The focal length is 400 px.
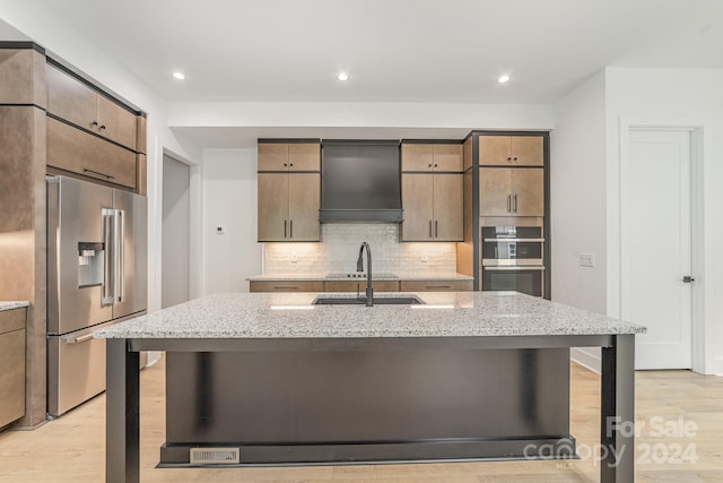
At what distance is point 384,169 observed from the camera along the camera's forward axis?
489cm

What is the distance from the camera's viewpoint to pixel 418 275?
496 cm

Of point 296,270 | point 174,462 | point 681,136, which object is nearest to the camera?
point 174,462

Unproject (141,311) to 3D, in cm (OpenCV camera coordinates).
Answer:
(-200, 64, 362)

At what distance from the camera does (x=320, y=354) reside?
82.3 inches

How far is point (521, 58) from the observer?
336cm

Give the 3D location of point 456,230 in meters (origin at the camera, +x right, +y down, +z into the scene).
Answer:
(1.16, -0.14, 4.82)

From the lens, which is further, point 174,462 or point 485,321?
point 174,462

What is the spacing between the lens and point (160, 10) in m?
2.66

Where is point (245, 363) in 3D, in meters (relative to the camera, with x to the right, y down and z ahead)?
(-0.61, 0.64, 2.09)

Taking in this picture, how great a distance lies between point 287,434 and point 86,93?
2.96 metres

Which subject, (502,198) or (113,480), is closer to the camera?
(113,480)

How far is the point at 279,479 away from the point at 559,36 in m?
3.50

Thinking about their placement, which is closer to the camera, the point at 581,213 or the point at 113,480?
the point at 113,480

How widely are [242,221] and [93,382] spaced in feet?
8.79

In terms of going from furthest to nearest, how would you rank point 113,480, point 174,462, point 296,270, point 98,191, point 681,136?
1. point 296,270
2. point 681,136
3. point 98,191
4. point 174,462
5. point 113,480

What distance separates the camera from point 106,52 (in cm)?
327

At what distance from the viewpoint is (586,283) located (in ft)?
12.6

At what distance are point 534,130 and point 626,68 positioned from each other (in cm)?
107

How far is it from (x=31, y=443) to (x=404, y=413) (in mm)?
2247

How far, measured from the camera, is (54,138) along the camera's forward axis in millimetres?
2740

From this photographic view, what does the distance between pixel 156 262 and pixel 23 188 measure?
1567 mm

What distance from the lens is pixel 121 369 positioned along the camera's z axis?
5.40 ft
